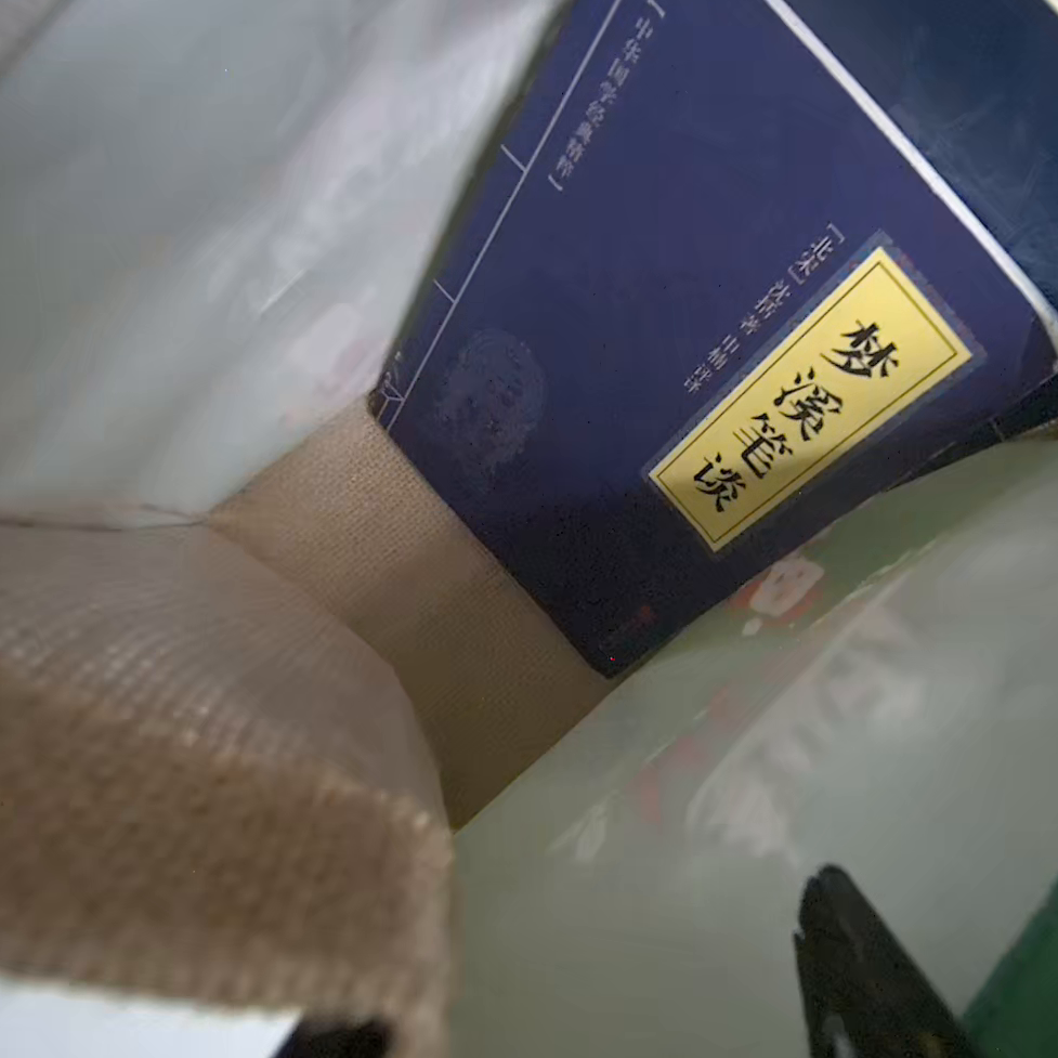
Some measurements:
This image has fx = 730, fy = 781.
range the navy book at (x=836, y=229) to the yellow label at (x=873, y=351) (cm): 3
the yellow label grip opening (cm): 3
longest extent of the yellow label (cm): 8
